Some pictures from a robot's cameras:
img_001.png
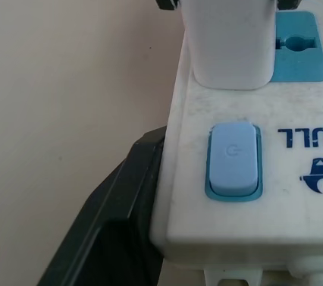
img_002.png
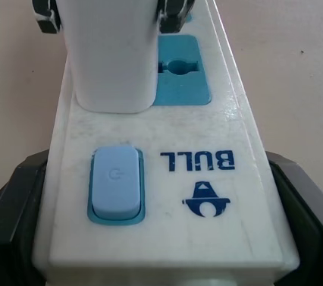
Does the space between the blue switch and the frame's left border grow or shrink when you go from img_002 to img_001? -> Grow
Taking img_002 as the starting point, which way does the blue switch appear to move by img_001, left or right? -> Right
